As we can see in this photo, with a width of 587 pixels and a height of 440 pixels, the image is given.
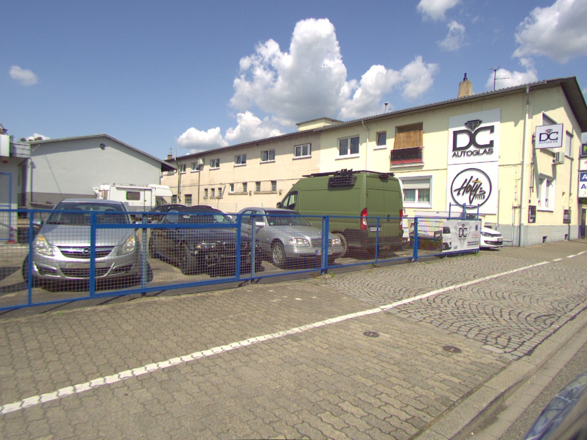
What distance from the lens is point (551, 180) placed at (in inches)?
807

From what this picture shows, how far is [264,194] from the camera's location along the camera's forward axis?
3180cm

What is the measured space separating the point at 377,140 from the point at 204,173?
72.0 feet

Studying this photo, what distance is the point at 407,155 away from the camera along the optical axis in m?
21.8

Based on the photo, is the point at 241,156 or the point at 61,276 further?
the point at 241,156

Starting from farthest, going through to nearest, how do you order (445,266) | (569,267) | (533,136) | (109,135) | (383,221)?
1. (109,135)
2. (533,136)
3. (569,267)
4. (445,266)
5. (383,221)

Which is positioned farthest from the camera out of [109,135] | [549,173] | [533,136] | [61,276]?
[109,135]

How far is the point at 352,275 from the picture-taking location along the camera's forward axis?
8.11 meters

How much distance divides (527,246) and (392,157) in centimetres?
860

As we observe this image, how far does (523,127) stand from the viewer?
58.0 feet

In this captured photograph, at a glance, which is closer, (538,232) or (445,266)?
(445,266)

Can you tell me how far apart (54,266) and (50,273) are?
172 millimetres

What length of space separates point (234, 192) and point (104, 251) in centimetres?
2977

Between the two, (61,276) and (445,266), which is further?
(445,266)

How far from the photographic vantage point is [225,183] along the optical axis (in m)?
36.3

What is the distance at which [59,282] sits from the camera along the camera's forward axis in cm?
542

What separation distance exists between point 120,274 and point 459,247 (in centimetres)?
1086

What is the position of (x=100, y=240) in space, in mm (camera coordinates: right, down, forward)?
(-3069, 312, 5643)

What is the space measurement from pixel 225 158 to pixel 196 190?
21.3ft

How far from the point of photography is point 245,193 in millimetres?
33714

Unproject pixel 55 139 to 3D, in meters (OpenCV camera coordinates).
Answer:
(-19.04, -6.23, 28.09)

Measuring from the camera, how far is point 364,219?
10.6 m

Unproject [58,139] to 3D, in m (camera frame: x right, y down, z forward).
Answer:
(-18.89, -6.23, 28.23)
